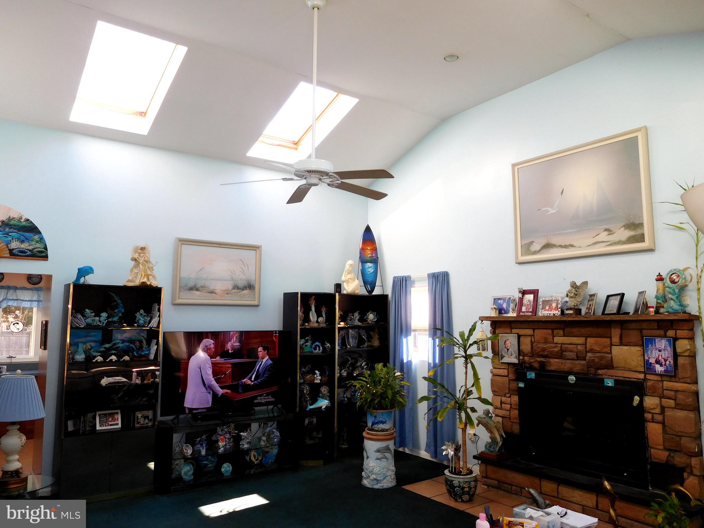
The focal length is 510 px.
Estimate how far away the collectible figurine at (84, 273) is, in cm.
484.3
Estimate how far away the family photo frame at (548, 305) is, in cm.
473.1
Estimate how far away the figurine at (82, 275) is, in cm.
484.3
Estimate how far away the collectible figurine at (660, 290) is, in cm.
404.1
